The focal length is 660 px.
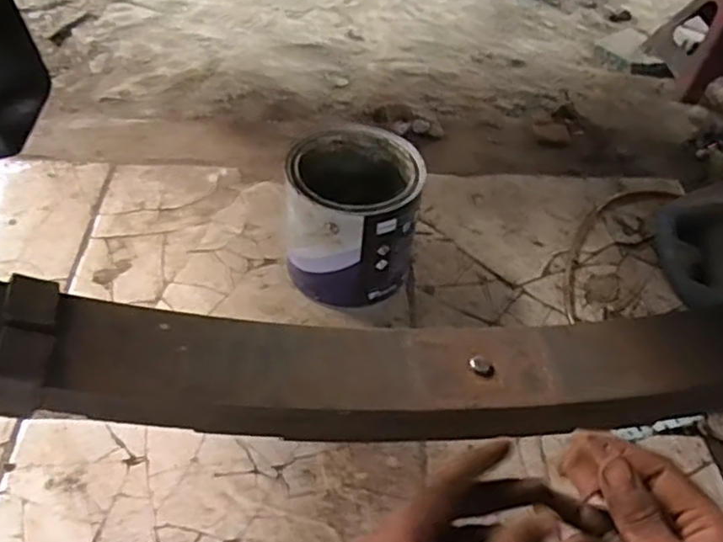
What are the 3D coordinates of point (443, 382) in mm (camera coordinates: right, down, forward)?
(52, 71, 421)

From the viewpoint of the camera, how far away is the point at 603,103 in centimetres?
104.9

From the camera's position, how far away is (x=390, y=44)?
1.155 meters

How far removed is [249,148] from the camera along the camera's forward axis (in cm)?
94.0

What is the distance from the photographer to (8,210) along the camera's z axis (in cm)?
80.8

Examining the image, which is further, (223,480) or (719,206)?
(719,206)

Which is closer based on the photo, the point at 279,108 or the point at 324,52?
the point at 279,108

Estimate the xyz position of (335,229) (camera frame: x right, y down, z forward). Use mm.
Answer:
(-26, -42, 668)

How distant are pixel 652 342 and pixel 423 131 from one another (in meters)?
0.593

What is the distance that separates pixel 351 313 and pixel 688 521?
46.7cm

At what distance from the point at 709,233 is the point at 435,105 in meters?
0.425

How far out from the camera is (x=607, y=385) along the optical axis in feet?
1.402

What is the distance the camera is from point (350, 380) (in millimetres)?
408

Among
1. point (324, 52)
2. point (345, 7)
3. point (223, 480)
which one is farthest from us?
point (345, 7)

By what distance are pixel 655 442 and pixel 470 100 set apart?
56.4 centimetres

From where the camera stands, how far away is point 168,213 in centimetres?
84.2

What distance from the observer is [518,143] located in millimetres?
953

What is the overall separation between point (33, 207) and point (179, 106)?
0.253m

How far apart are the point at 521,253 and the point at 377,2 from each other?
0.665 m

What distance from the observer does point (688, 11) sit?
108.9cm

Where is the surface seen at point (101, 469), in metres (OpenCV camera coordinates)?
(-0.244, 0.186, 0.621)

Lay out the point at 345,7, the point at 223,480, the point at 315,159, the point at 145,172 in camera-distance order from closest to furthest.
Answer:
the point at 223,480, the point at 315,159, the point at 145,172, the point at 345,7

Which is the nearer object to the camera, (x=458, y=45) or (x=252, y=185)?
(x=252, y=185)
